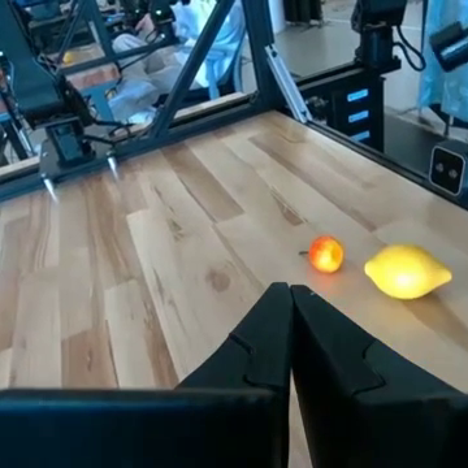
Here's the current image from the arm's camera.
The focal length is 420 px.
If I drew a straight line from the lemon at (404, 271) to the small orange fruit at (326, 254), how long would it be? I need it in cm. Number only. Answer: 7.3
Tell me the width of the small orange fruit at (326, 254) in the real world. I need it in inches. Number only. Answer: 1.2
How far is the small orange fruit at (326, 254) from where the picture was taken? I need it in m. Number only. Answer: 0.374
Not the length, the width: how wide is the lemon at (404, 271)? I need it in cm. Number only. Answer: 4.7
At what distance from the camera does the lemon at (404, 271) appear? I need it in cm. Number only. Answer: 32.2
